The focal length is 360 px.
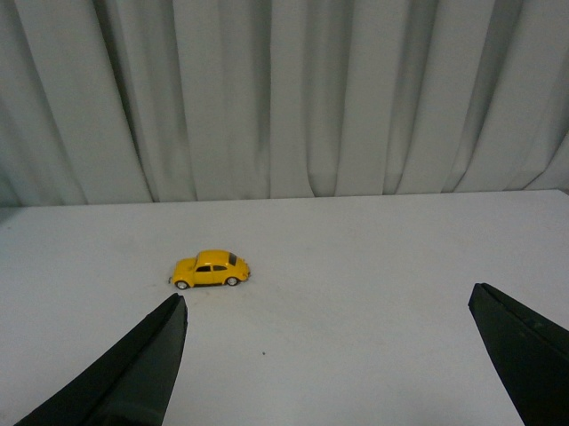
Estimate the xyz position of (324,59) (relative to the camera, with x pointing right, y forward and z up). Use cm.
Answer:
(6.1, 55.2, 24.7)

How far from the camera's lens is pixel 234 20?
50.7 cm

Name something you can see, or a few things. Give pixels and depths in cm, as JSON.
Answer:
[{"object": "beetle toy", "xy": [210, 269], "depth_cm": 46.2}]

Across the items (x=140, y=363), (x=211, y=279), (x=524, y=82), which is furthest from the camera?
(x=524, y=82)

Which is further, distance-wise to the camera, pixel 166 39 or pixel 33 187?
pixel 33 187

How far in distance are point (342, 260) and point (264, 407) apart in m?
0.257

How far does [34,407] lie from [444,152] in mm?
681

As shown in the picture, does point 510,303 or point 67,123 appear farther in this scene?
point 67,123

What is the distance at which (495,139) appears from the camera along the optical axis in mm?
625

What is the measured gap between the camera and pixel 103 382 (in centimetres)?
6.9

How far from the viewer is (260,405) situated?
34.7cm

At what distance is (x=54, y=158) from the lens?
617 millimetres

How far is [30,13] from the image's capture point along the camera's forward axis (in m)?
0.473

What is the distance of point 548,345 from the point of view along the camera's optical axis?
2.83 inches

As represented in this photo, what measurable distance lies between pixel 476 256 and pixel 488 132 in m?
0.228

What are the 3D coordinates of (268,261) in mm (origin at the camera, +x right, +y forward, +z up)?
(-26, 546, -68)

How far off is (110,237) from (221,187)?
0.698ft

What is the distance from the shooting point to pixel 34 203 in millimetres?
671
